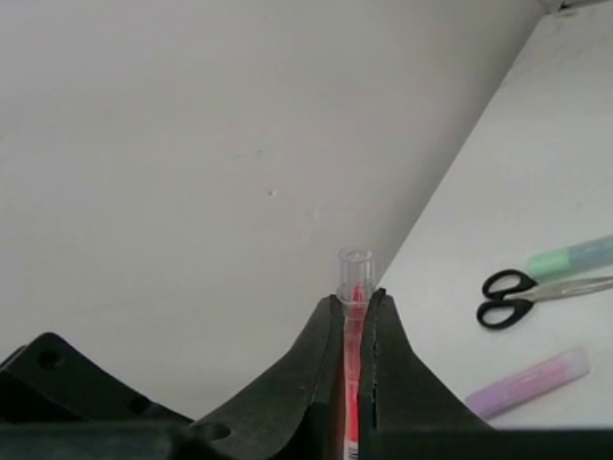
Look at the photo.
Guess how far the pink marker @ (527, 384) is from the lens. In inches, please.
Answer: ~20 inches.
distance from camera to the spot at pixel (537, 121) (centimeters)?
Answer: ~72 centimeters.
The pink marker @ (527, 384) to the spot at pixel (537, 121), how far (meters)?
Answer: ~0.35 meters.
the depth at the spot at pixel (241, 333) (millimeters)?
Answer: ~782 millimeters.
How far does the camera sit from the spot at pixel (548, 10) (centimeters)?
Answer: ~89 centimeters.
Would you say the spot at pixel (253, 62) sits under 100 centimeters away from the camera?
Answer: Yes.
